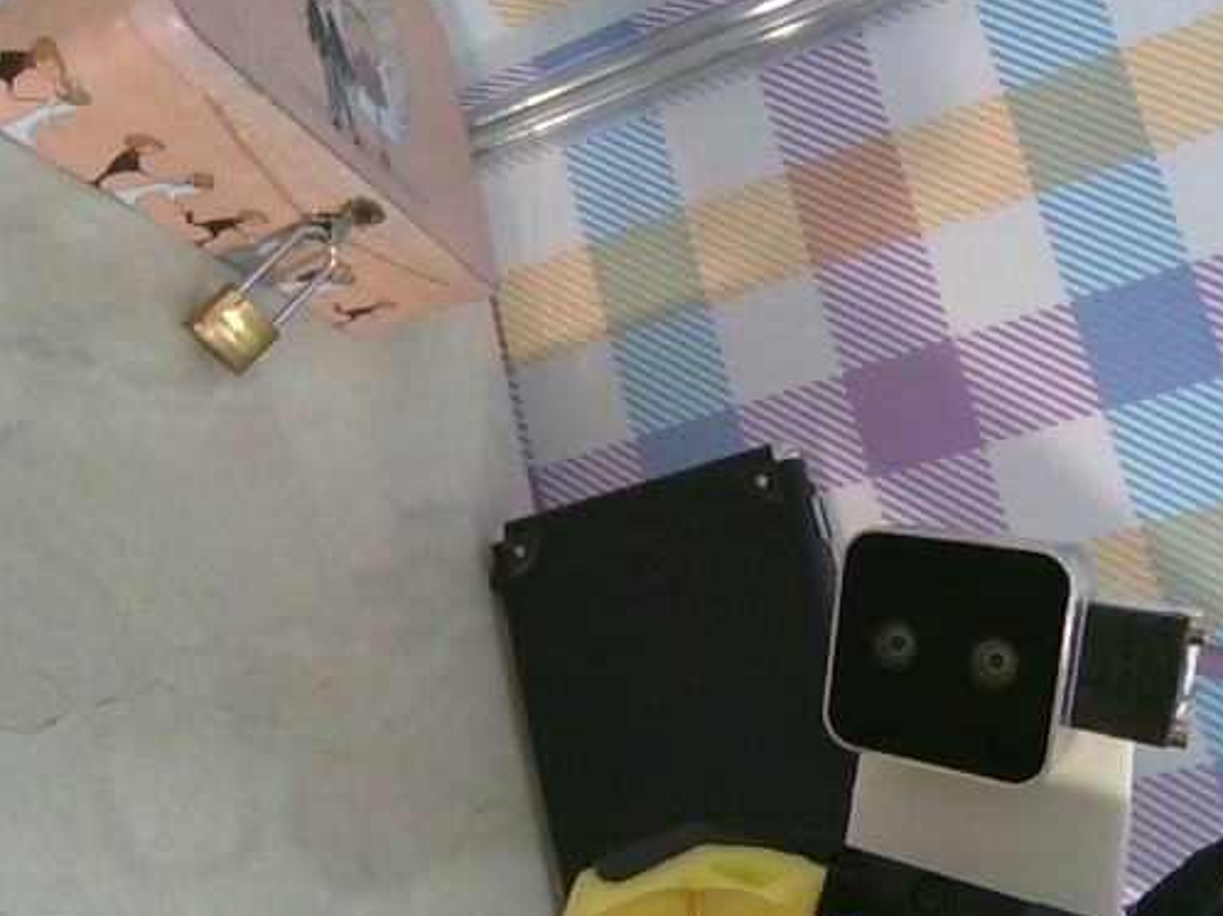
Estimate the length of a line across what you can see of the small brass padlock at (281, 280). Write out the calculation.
Physical size ≈ 9.1 cm
Edge pixels: (211, 351), (362, 200)
Size in the image = sqrt((362 - 211)^2 + (351 - 200)^2) = 214 px
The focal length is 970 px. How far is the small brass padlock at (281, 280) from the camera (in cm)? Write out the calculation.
Depth = focal length * physical size / size in the image = 970 * 9.1 / 214 = 41.2 cm
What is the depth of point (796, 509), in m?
0.564
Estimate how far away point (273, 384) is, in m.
0.451
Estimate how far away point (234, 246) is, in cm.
42.7
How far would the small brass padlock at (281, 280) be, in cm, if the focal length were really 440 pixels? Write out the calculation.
Depth = focal length * physical size / size in the image = 440 * 9.1 / 214 = 18.7 cm
